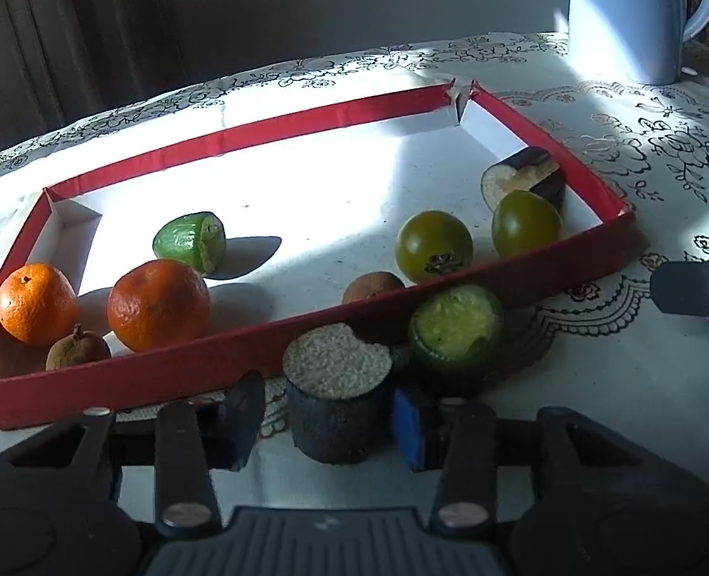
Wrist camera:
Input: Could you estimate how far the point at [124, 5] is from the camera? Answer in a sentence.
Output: From the viewpoint of this photo, the point at [124, 5] is 90.0 cm away.
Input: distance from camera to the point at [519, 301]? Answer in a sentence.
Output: The estimated depth of the point at [519, 301] from the camera is 19.4 cm.
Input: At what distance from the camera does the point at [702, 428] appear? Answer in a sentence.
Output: Looking through the camera, the point at [702, 428] is about 13.8 cm away.
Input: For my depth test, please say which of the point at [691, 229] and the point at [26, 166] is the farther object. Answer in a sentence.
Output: Of the point at [691, 229] and the point at [26, 166], the more remote from the camera is the point at [26, 166].
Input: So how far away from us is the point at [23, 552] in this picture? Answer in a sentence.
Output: The point at [23, 552] sits 4.4 cm from the camera.
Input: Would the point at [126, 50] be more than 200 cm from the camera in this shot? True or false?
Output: false
